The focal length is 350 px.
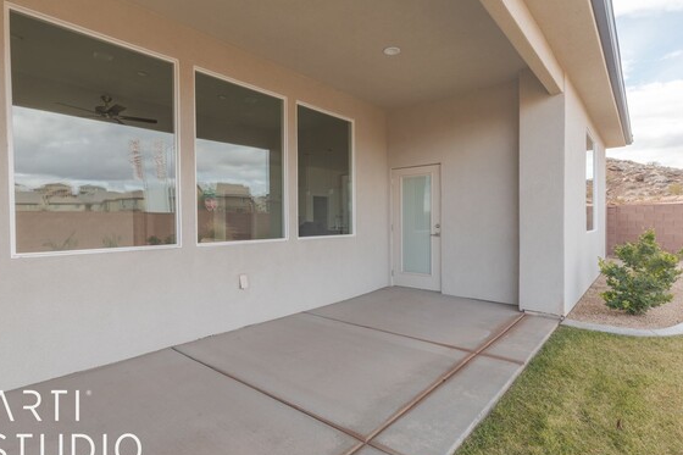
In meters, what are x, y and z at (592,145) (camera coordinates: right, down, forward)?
(4.97, -1.62, 6.67)

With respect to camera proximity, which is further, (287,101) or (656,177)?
(656,177)

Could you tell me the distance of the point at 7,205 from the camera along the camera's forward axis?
8.97 feet

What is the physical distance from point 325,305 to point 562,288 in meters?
3.15

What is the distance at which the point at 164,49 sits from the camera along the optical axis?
11.6 ft

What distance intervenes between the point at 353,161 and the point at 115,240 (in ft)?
11.5

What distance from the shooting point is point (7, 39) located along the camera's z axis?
2.73 metres

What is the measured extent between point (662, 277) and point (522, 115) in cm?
280

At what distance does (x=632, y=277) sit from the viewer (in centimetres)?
433

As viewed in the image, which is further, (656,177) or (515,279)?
(656,177)

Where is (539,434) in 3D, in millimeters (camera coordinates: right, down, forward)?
(1171, 1223, 2013)

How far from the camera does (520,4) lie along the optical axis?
2746mm

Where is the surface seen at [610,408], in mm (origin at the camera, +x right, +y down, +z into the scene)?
(1815, 1217, 2276)

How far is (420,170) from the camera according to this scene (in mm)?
5909

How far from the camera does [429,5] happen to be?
314 cm

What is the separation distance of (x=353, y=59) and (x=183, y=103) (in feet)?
6.65

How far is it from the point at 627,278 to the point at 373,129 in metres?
4.26

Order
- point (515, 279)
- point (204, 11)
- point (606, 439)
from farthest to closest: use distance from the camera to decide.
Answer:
point (515, 279)
point (204, 11)
point (606, 439)

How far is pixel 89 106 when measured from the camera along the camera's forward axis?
10.7ft

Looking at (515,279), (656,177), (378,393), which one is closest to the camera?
(378,393)

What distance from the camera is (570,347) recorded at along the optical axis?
3337mm

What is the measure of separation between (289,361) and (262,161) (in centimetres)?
246

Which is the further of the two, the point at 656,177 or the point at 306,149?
the point at 656,177
